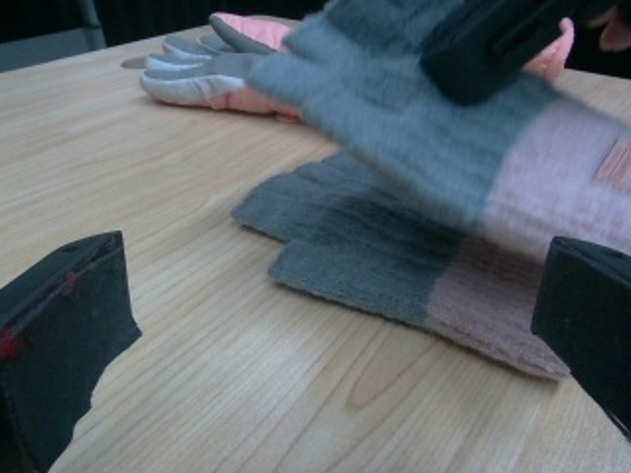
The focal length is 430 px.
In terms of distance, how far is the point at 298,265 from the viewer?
17.9 centimetres

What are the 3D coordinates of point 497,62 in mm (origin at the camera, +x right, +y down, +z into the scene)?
(59, -57, 143)

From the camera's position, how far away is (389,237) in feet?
0.64

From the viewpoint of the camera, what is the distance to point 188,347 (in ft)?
0.51

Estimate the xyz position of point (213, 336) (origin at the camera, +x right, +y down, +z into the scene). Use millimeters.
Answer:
(-39, 38, 161)

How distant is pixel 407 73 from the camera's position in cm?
15.0

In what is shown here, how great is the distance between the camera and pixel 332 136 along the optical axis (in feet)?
0.48

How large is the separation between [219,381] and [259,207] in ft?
0.30

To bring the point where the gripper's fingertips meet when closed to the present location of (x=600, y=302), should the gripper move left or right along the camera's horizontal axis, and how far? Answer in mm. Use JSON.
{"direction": "right", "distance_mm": 47}

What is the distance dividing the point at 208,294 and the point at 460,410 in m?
0.10

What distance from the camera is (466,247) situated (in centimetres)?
18.8

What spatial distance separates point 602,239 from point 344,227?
0.346ft

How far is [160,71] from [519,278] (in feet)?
0.99

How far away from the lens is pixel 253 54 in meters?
0.33

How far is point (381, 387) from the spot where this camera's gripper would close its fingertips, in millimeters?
57

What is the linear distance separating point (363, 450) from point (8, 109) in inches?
14.76

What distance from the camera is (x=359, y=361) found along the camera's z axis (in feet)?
0.51

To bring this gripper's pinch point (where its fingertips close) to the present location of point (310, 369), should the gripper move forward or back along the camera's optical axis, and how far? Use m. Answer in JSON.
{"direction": "forward", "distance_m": 0.037}

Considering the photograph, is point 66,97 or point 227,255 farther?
point 66,97

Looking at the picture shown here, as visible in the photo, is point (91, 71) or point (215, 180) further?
point (91, 71)

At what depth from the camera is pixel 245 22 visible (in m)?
0.35

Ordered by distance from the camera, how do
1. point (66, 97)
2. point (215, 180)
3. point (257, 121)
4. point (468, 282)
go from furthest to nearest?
point (66, 97) > point (257, 121) > point (215, 180) > point (468, 282)

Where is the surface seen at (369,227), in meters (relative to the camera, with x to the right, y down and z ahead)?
(0.025, -0.004, 0.199)

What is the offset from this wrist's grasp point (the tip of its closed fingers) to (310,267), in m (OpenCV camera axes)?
(-0.006, 0.005, 0.064)

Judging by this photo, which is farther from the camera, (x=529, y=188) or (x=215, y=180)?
(x=215, y=180)

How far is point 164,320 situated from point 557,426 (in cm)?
14.1

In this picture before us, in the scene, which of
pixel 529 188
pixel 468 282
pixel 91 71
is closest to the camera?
pixel 529 188
